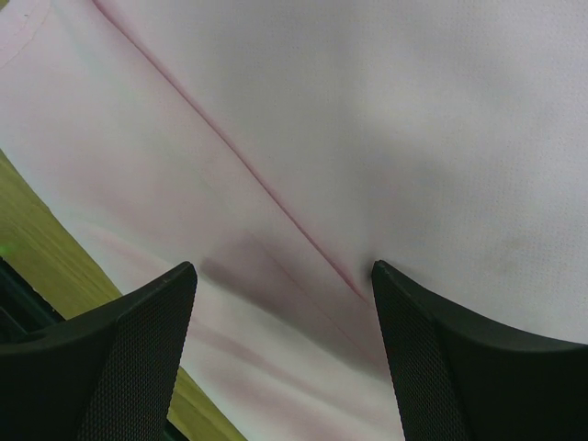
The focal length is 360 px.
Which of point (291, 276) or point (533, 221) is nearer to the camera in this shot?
point (533, 221)

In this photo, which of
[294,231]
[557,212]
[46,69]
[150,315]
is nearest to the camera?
[150,315]

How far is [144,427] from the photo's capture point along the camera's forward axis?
0.100 metres

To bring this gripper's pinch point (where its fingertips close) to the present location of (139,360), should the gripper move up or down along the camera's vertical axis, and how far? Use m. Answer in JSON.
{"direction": "down", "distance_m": 0.018}

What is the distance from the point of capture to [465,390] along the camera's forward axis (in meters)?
0.068

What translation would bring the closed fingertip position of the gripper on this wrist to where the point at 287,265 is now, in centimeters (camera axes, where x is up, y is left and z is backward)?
(0.0, -0.2, -1.6)

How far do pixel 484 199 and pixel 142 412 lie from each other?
0.433 feet

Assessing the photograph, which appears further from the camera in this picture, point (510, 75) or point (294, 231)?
point (294, 231)

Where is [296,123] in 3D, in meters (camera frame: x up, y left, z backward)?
(0.041, 0.000, -0.148)

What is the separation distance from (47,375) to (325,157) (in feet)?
0.377

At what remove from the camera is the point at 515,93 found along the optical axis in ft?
0.399

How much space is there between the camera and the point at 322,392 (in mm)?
175

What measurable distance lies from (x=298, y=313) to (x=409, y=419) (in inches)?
2.94

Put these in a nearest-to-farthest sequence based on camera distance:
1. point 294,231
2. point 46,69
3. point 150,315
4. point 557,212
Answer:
point 150,315
point 557,212
point 294,231
point 46,69

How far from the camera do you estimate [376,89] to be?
13.5cm

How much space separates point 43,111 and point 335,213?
16.3 centimetres

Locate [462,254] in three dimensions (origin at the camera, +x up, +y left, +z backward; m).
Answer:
(-0.013, -0.065, -0.140)

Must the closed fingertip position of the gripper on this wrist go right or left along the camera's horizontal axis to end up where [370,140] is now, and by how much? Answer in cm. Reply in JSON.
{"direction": "right", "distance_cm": 3.5}

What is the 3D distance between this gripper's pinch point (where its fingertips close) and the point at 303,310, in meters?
0.030

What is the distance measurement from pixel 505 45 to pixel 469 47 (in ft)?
0.037

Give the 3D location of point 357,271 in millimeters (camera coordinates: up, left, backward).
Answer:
(-21, -26, -155)

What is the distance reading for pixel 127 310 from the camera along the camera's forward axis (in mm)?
94

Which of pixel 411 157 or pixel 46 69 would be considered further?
pixel 46 69

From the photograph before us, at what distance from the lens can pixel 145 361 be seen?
10.0 cm

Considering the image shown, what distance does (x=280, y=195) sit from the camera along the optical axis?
0.157 m

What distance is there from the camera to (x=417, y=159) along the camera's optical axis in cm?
13.7

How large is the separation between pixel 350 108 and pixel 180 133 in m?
0.079
